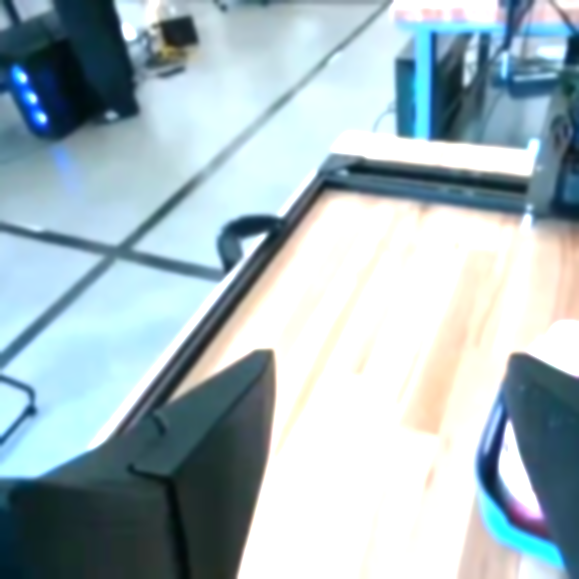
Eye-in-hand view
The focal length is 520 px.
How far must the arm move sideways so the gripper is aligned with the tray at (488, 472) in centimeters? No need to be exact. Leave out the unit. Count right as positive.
10

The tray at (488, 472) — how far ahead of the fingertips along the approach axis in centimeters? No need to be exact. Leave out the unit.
23

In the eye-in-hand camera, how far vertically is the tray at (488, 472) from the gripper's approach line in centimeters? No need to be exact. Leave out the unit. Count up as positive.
-21

